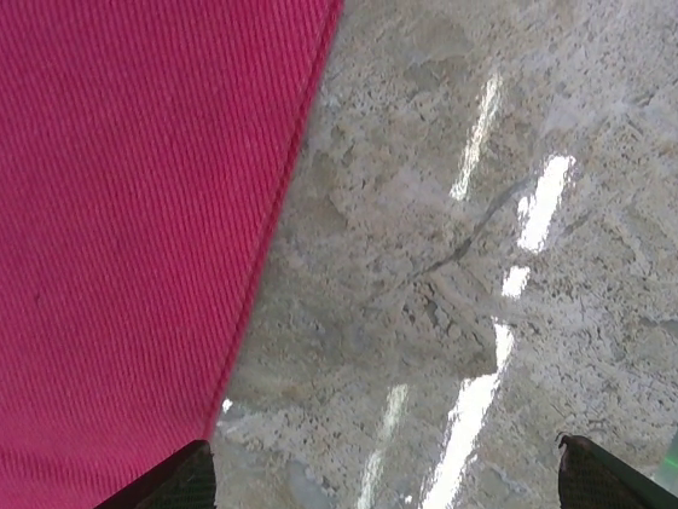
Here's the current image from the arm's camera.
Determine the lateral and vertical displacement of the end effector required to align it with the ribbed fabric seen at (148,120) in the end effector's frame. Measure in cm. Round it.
Left by 5 cm / up by 6 cm

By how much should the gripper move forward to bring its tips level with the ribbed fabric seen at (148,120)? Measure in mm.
About 32 mm

